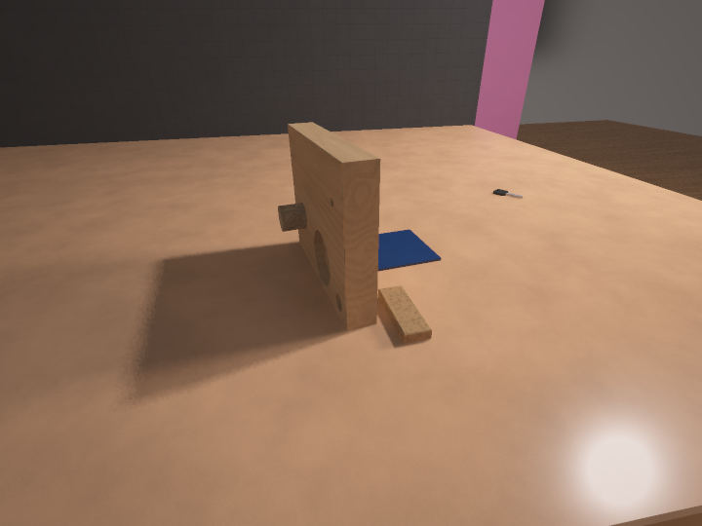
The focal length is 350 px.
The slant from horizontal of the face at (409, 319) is 0°.
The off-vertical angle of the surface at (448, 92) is 0°.
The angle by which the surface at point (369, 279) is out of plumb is 0°.
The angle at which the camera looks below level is 30°.
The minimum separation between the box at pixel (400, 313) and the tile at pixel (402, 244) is 41 mm.
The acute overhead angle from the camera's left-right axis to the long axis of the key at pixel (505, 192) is 46°.
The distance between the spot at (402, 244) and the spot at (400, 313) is 130 mm.
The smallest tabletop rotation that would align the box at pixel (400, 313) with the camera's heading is 13°.
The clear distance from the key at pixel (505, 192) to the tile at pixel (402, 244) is 196 mm.
